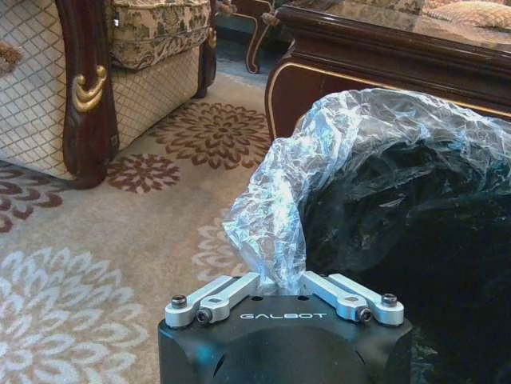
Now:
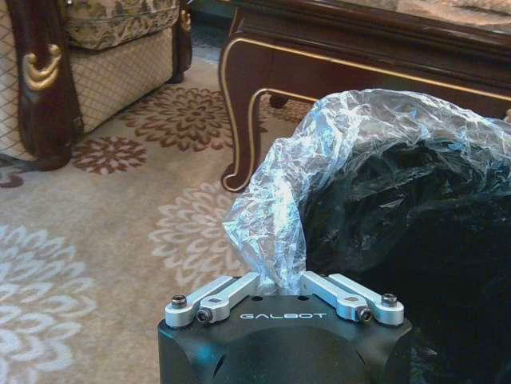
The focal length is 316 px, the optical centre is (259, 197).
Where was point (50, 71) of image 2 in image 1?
[96, 92]
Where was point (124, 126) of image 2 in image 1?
[154, 142]
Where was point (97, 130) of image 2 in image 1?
[130, 146]
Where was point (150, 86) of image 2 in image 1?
[178, 102]
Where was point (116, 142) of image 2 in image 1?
[149, 160]
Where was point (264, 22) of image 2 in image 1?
[317, 47]
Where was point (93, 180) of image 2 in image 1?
[131, 199]
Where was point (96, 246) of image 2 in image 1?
[141, 269]
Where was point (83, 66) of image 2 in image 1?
[122, 85]
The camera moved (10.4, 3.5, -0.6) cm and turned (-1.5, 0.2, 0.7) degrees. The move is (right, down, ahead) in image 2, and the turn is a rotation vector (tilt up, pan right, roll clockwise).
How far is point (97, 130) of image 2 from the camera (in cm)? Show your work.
Match in image 1: (130, 146)
Lens distortion: small
Without the rotation = (130, 146) rotated by (1.5, -0.2, -0.7) degrees = (127, 139)
Disparity in x = 127 − 97 = 30 px
Pixels from centre = 127 − 259 = -132 px
Depth = (focal length × move right − pixels from centre × move ahead) / disparity = (316 × 10.4 − (-132) × (-0.6)) / 30 = (3286.4 − 79.2) / 30 = 3207.2 / 30 = 106.9 cm
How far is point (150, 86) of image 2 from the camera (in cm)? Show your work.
Match in image 1: (178, 102)
Lens distortion: small
Without the rotation = (178, 102) rotated by (1.5, -0.2, -0.7) degrees = (175, 94)
Disparity in x = 175 − 150 = 25 px
Pixels from centre = 175 − 259 = -84 px
Depth = (focal length × move right − pixels from centre × move ahead) / disparity = (316 × 10.4 − (-84) × (-0.6)) / 25 = (3286.4 − 50.4) / 25 = 3236 / 25 = 129.4 cm
